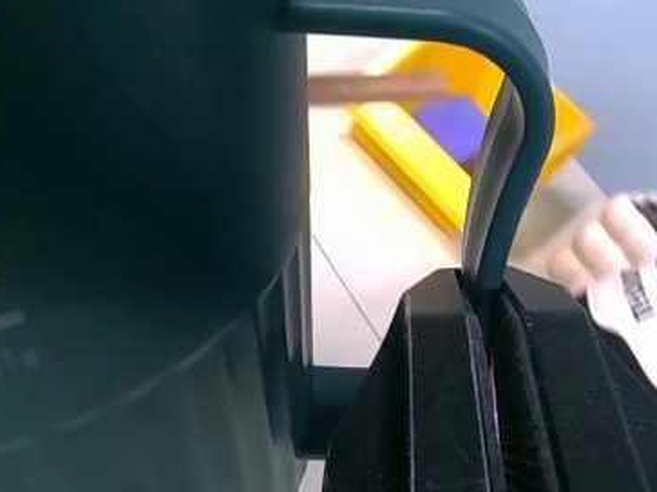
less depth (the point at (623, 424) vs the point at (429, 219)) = The point at (623, 424).
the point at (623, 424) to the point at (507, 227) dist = 2.6 centimetres.
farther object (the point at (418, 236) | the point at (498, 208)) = The point at (418, 236).
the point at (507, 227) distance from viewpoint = 7.9 centimetres.
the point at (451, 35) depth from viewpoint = 6.9 centimetres.
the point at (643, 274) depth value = 34.0 centimetres.
